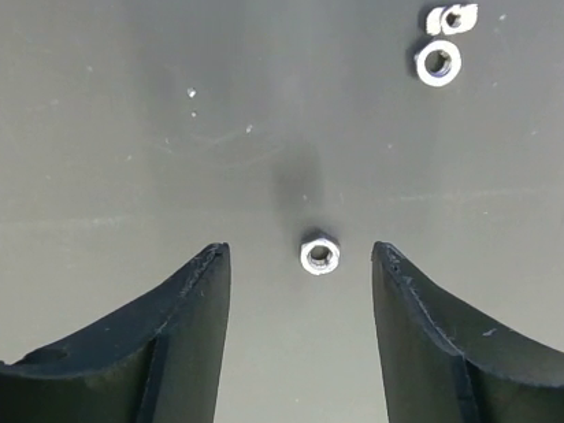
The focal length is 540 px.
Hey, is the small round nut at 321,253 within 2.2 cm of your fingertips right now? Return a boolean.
False
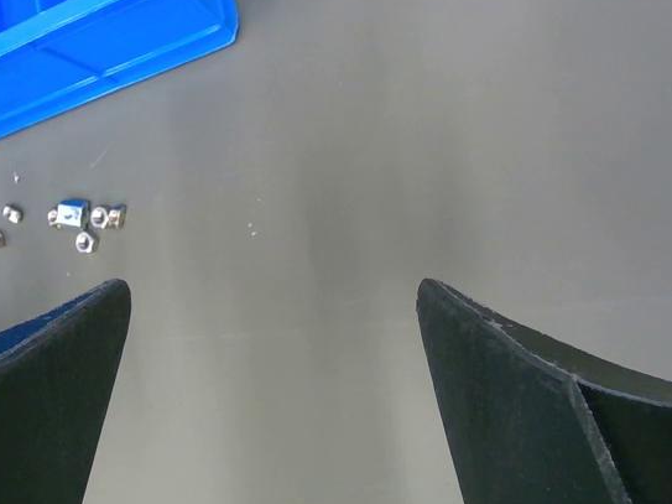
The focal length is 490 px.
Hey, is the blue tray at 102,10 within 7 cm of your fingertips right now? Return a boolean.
False
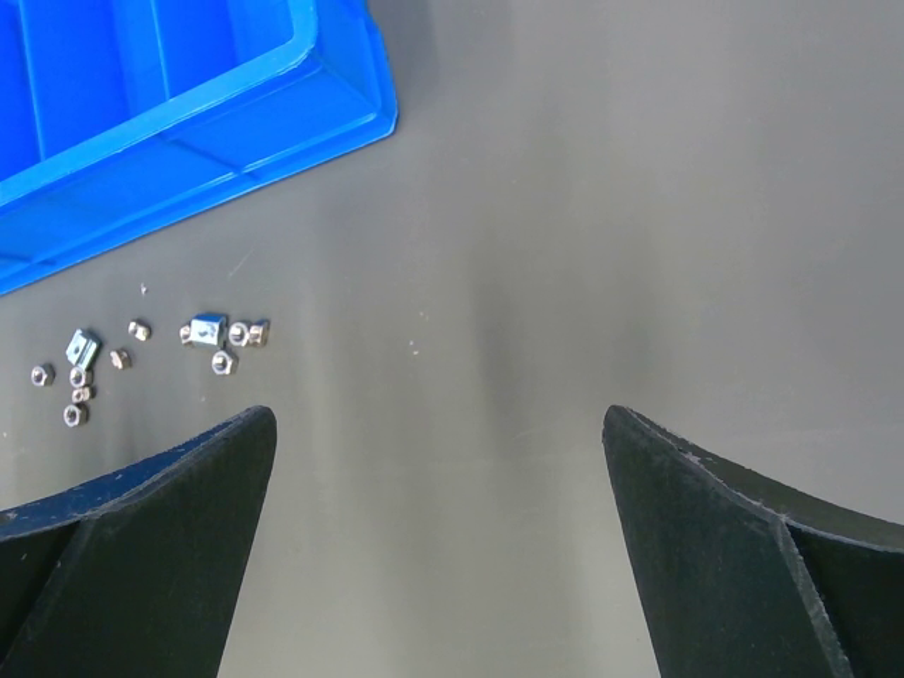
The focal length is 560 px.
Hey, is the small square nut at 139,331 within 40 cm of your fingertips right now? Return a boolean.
True
